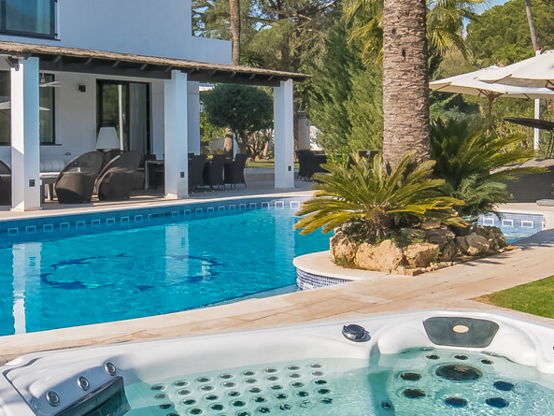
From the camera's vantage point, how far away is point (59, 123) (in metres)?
17.7

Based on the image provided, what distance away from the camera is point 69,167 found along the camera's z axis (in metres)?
14.6

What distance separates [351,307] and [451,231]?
272 centimetres

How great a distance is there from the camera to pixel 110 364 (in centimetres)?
430

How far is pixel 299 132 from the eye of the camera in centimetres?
2932

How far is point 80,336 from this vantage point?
5218 millimetres

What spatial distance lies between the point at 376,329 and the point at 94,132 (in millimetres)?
14275

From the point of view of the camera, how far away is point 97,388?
4.09 meters

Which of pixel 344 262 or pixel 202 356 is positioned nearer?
pixel 202 356

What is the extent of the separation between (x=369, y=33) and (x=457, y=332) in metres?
14.1

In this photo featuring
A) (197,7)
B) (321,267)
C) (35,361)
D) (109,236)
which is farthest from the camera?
(197,7)

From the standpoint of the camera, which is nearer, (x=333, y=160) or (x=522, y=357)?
(x=522, y=357)

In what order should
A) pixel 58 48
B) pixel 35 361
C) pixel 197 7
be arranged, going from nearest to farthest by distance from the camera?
1. pixel 35 361
2. pixel 58 48
3. pixel 197 7

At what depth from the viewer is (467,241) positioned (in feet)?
28.2

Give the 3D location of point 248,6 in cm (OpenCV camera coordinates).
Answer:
(-129, -867, 3387)

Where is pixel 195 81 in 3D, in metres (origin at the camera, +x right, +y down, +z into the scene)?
(-1.93, -2.93, 18.28)

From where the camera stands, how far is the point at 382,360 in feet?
16.8

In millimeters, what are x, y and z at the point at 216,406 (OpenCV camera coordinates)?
(-349, 1085, 4421)

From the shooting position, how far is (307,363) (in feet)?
16.4

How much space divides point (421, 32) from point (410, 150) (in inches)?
48.4

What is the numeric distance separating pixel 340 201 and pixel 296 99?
63.6 feet

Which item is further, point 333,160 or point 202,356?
point 333,160

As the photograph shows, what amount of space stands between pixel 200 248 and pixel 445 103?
916 cm
